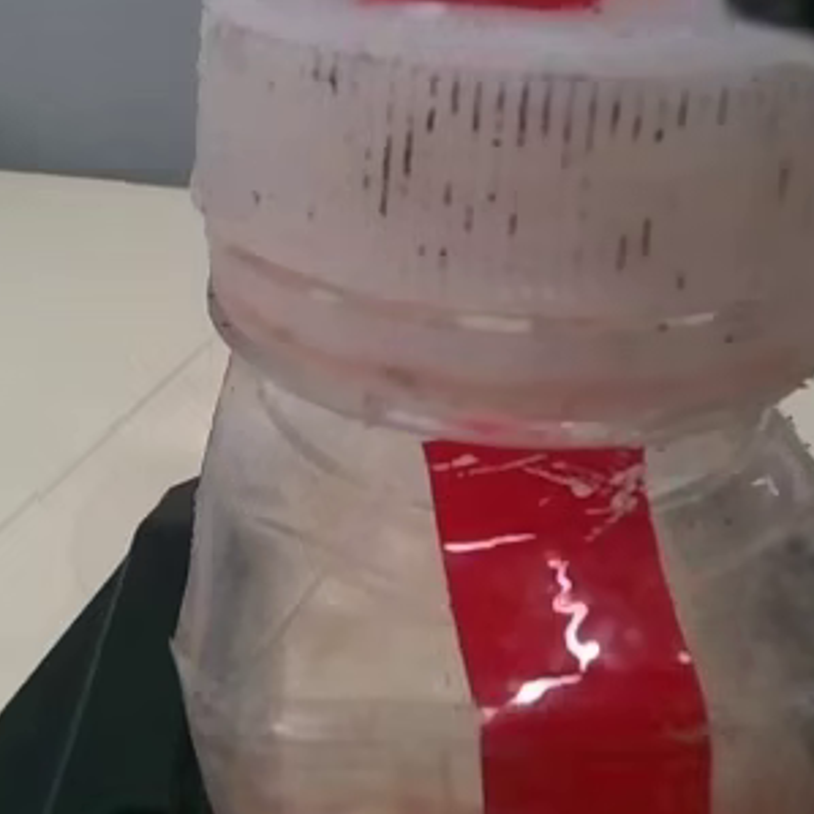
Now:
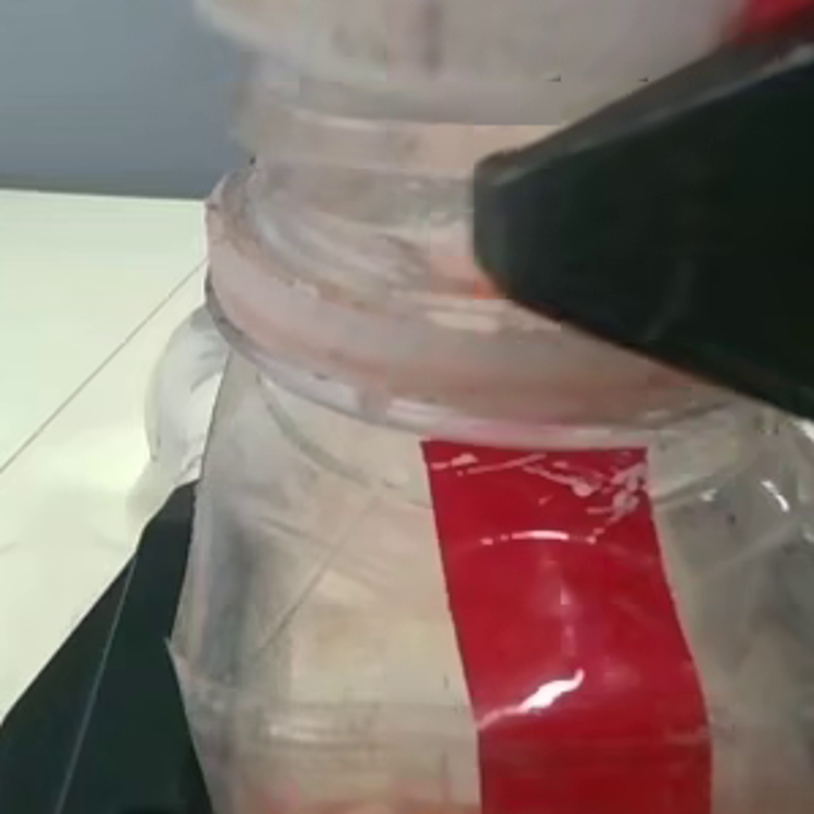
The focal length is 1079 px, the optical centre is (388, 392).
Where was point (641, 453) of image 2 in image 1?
moved
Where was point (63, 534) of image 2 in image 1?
hidden
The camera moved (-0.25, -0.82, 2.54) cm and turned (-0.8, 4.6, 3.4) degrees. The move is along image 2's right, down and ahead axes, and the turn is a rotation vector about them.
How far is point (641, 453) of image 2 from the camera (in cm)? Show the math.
In image 1: it moved, so can't triangulate
Depth by eye ≈ 6.2 cm
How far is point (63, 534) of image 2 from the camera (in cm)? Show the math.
In image 1: hidden, so can't triangulate
Depth by eye ≈ 34.2 cm
